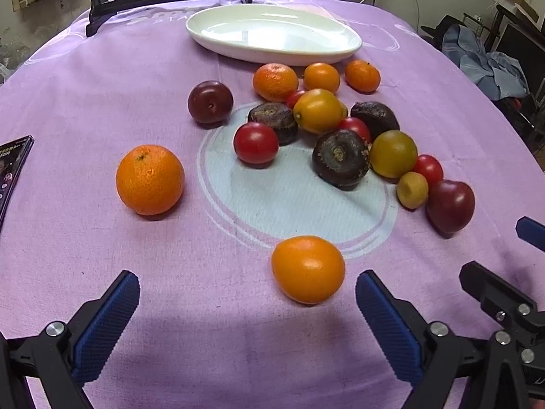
Question: If the larger orange near x=149, y=179 should be pushed toward the small orange fruit near x=307, y=269, do the fingers go on its right or left side in the camera image?
Answer: Left.

Question: Someone behind the camera is looking at the small orange fruit near x=307, y=269. Which way should they turn their head to see the larger orange near x=149, y=179, left or right?
Answer: Left.

Question: Which of the small orange fruit near x=307, y=269 or the larger orange near x=149, y=179 sits with a smaller gap to the image's upper border?
Answer: The larger orange.

